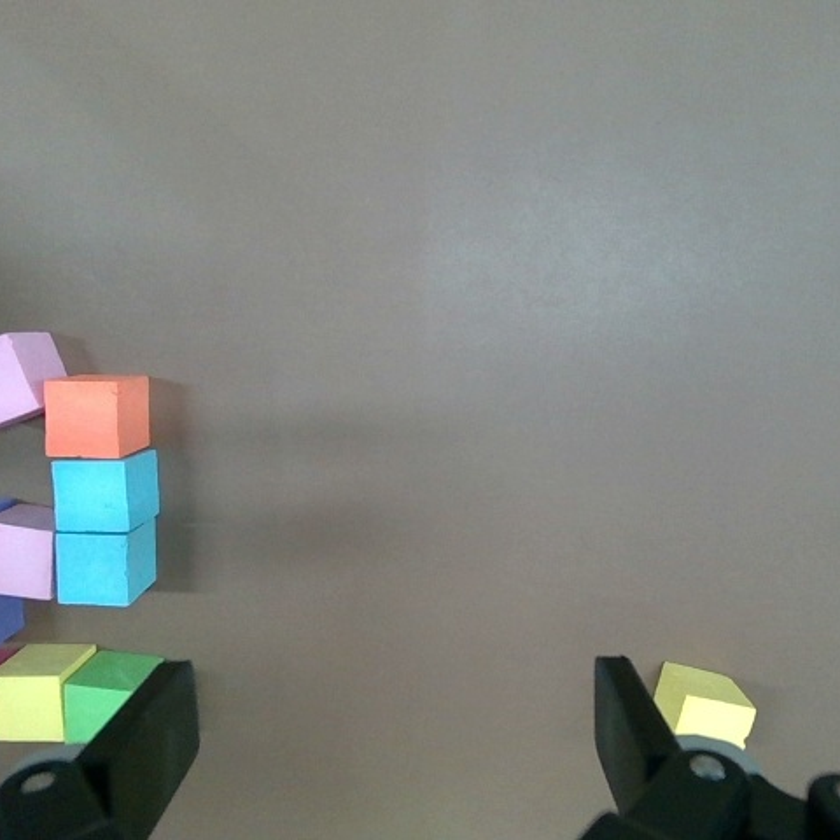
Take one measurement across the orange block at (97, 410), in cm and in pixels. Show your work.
True size ≈ 6.6 cm
Edges: (97, 375), (97, 457)
Size in the image = 457 - 375 = 82 px
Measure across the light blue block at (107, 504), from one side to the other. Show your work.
True size ≈ 5.9 cm
Edges: (104, 460), (109, 532)
Size in the image = √((109 - 104)² + (532 - 460)²) = 72 px
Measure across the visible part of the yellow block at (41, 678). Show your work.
True size ≈ 8.3 cm
Edges: (41, 644), (41, 741)
Size in the image = 741 - 644 = 97 px
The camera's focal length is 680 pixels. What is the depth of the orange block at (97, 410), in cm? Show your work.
Distance = focal length · true size / size in the image = 680 · 6.6 / 82 = 54.7 cm
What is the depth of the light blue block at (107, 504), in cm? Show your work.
Distance = focal length · true size / size in the image = 680 · 5.9 / 72 = 55.7 cm
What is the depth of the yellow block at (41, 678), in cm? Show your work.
Distance = focal length · true size / size in the image = 680 · 8.3 / 97 = 58.2 cm
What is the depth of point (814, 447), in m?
0.593
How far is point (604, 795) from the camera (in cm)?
63.9
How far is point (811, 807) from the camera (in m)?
0.100
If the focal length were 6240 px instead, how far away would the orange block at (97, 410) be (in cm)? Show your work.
Distance = focal length · true size / size in the image = 6240 · 6.6 / 82 = 502.2 cm
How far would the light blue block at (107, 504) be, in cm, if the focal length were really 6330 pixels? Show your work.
Distance = focal length · true size / size in the image = 6330 · 5.9 / 72 = 518.7 cm
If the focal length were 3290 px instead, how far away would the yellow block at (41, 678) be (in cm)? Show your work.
Distance = focal length · true size / size in the image = 3290 · 8.3 / 97 = 281.5 cm
